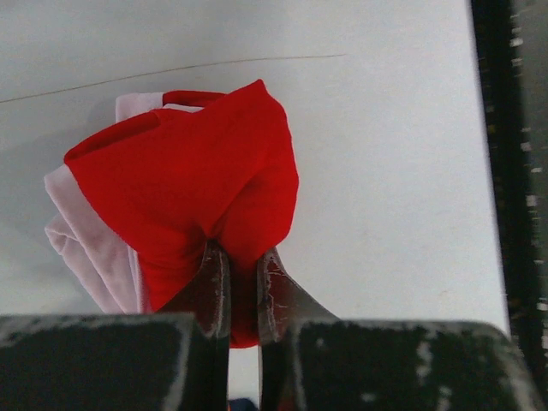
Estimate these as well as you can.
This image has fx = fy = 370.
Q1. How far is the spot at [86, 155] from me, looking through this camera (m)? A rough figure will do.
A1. 0.11 metres.

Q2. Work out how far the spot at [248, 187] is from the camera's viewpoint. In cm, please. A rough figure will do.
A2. 13 centimetres.

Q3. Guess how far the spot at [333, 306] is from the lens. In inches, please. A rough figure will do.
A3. 8 inches.

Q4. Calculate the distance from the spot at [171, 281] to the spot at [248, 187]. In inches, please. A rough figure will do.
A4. 2 inches.

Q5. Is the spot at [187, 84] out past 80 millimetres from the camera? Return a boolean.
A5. True

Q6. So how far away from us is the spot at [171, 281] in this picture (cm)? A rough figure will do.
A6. 13 centimetres.

